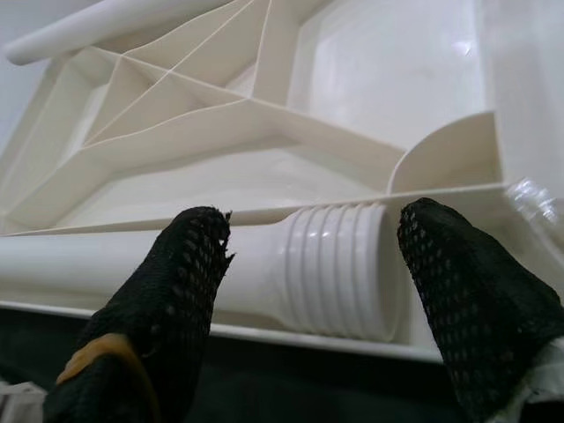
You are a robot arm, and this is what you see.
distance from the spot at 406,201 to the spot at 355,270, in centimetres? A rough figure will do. 3
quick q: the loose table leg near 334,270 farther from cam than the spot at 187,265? yes
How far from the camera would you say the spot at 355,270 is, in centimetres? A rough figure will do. 10
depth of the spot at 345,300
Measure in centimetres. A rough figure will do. 10
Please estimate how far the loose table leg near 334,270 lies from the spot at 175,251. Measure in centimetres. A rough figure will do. 5
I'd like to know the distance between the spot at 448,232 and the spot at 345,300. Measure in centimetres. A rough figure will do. 4
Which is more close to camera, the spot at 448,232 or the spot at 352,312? spot at 448,232
